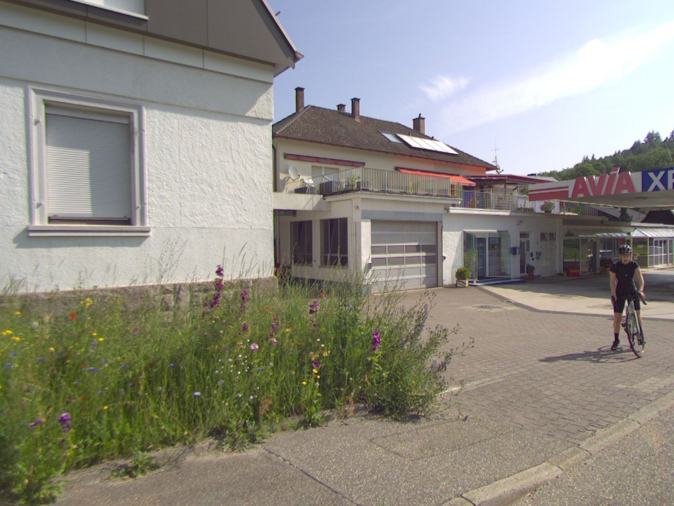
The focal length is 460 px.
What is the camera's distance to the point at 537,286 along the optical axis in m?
20.7

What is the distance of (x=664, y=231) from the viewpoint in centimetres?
3603

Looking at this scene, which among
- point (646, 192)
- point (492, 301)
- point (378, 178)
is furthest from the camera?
point (646, 192)

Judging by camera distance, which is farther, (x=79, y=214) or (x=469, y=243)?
(x=469, y=243)

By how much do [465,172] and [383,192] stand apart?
1564 centimetres

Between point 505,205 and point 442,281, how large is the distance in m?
8.85

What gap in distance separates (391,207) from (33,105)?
47.9 ft

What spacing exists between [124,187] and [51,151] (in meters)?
0.94

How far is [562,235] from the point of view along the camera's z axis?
27.7 meters

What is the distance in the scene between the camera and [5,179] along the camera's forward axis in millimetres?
5967

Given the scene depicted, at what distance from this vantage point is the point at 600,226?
3060 centimetres

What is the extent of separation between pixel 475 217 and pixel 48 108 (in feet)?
64.4

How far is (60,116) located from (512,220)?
2259 cm

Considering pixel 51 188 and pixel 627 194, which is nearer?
pixel 51 188

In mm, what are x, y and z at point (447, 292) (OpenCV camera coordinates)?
(4629, 1560, 18774)

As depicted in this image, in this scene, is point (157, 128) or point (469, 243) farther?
point (469, 243)

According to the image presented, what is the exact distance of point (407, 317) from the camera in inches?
487

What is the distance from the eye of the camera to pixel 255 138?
7.71 metres

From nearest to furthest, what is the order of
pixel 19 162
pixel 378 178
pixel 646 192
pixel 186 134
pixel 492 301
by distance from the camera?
pixel 19 162 < pixel 186 134 < pixel 492 301 < pixel 378 178 < pixel 646 192

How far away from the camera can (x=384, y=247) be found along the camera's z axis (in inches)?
771

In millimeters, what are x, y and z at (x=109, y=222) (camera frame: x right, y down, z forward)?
(-3078, -405, 6527)

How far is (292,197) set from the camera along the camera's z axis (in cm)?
1913

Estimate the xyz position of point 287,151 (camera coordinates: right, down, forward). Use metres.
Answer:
(-2.53, -5.04, 24.09)
